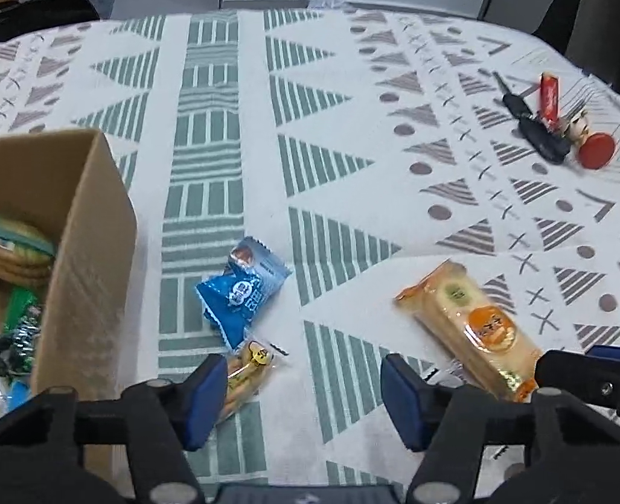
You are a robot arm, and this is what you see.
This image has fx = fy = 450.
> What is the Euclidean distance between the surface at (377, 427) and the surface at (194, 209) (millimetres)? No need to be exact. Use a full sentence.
The 3D distance between the surface at (377, 427) and the surface at (194, 209) comes to 189 millimeters.
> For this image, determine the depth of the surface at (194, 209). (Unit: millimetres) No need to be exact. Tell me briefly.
The depth of the surface at (194, 209) is 308 millimeters.
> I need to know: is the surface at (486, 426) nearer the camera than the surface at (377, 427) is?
Yes
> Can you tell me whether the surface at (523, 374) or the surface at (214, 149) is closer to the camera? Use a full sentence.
In this photo, of the surface at (523, 374) and the surface at (214, 149), the one closer to the camera is the surface at (523, 374).
